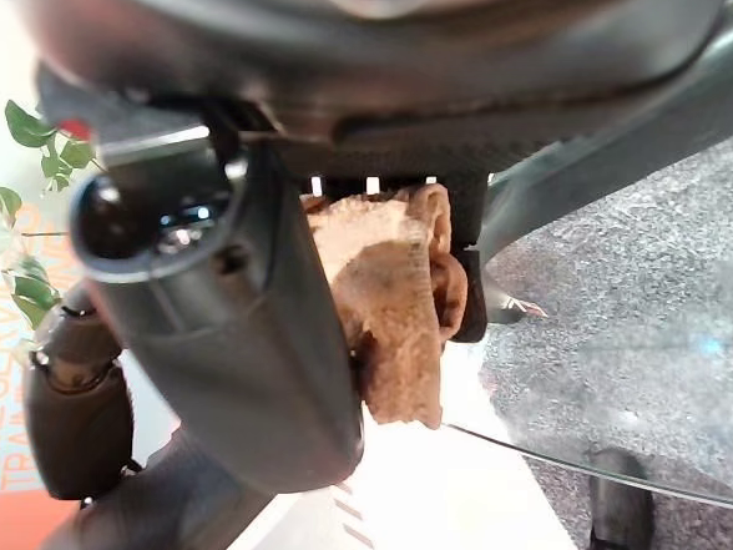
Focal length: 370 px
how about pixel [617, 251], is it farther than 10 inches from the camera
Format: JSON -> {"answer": true}
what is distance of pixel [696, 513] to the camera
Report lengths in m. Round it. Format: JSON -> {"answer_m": 0.48}
